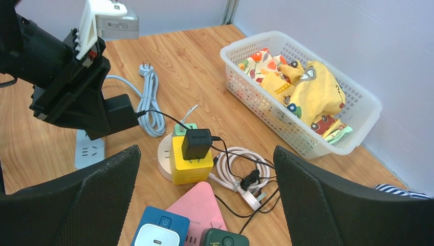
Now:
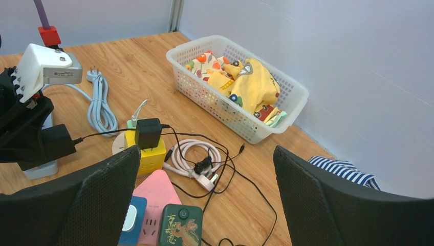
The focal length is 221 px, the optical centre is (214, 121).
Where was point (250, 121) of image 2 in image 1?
[308, 135]
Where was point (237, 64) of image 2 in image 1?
[295, 65]
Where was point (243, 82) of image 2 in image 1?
[304, 89]
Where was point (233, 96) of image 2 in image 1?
[292, 106]
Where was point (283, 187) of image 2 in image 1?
on the gripper
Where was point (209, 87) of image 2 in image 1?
[263, 92]
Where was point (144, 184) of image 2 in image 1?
[187, 196]
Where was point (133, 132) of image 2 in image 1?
[181, 139]
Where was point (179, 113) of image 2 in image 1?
[227, 115]
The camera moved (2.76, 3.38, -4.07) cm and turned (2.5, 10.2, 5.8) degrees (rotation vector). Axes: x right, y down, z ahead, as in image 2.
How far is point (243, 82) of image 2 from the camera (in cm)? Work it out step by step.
Match in image 1: (304, 89)
Lens distortion: small
Corrected for the turn = (304, 89) rotated by (-2.5, -10.2, -5.8) degrees = (258, 94)
Disparity in x = 258 - 243 = 15 px
Pixels from centre = 258 - 214 = 44 px
Depth = (focal length * move right - pixels from centre * move ahead) / disparity = (221 * 2.76 - 44 * (-4.07)) / 15 = (609.96 - (-179.08)) / 15 = 789.04 / 15 = 52.6 cm
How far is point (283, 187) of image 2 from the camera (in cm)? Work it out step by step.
Match in image 1: it moves with the camera, so can't triangulate
Estimated depth: about 12.7 cm
